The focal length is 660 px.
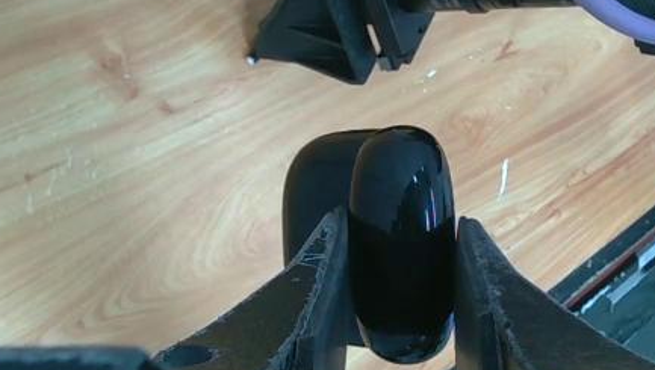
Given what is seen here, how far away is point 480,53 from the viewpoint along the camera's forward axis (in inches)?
18.84

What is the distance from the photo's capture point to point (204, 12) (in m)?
0.379

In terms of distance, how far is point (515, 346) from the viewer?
78 mm

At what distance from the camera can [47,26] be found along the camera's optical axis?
0.343 meters

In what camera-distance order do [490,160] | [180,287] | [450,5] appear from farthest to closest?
[490,160] → [180,287] → [450,5]

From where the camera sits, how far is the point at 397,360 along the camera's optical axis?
142 mm

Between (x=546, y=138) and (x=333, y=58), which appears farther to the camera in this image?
(x=546, y=138)

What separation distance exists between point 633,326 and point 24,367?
653 mm

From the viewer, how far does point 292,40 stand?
1.179ft

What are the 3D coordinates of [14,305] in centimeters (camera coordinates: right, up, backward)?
(-15.4, -6.0, -35.1)

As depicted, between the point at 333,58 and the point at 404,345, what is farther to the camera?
the point at 333,58

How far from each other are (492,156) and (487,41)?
88 mm

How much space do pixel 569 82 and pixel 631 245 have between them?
180 millimetres

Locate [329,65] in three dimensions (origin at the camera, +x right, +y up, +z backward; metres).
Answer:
(0.002, 0.065, -0.355)

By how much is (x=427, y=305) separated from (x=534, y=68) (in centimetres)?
41.7

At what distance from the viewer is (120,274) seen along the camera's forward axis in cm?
37.3

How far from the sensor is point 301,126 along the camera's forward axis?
415 millimetres

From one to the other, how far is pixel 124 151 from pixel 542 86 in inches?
12.74

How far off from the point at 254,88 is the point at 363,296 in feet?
0.907

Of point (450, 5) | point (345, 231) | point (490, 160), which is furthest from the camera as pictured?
point (490, 160)

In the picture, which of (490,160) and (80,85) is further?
(490,160)

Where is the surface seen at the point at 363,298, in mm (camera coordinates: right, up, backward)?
(8, -24, -138)

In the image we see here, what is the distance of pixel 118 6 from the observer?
0.357 metres
